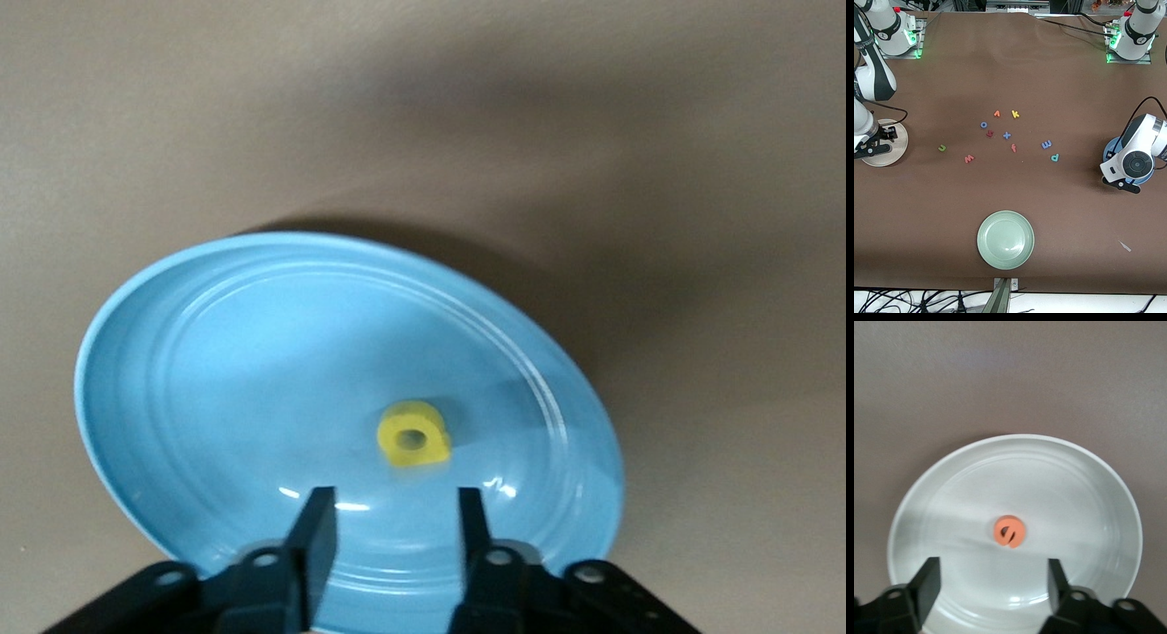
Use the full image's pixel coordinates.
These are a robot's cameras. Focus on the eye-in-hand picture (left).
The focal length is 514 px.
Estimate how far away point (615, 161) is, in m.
0.14
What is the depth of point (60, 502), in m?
0.26
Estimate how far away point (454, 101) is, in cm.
14.0
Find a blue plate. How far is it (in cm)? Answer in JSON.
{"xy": [200, 383], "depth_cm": 19.4}
